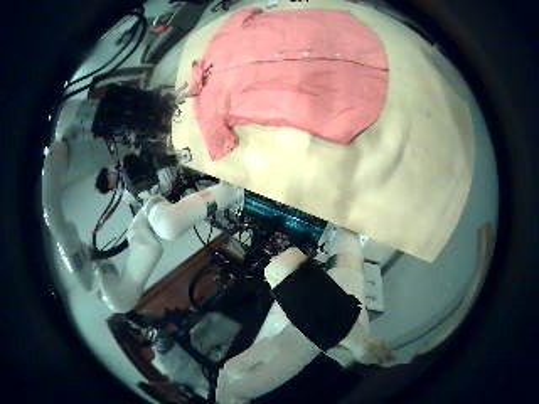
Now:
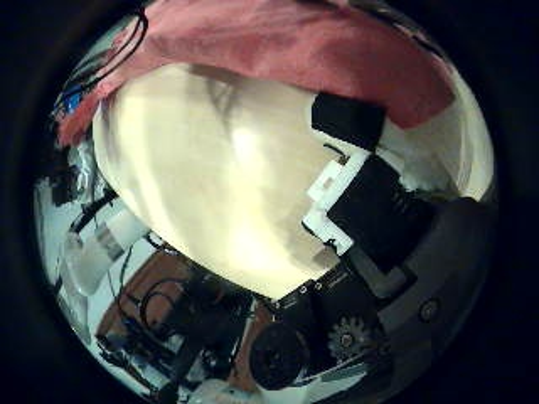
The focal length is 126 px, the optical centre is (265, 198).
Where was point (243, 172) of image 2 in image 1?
[324, 147]
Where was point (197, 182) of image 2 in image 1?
[307, 152]
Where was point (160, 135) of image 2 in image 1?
[292, 137]
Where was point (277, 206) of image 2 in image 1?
[333, 156]
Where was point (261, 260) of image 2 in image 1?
[327, 182]
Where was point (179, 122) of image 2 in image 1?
[303, 134]
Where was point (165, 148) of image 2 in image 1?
[294, 141]
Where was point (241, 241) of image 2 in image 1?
[320, 174]
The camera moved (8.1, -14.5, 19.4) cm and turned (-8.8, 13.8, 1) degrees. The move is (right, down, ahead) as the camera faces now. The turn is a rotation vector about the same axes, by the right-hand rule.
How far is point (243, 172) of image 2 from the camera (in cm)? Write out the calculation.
Match in image 1: (324, 147)
Lens distortion: too large to triangulate
Depth by eye ≈ 7.2 cm
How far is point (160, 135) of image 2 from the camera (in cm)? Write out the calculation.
Match in image 1: (292, 137)
Lens distortion: too large to triangulate
Depth by eye ≈ 7.7 cm
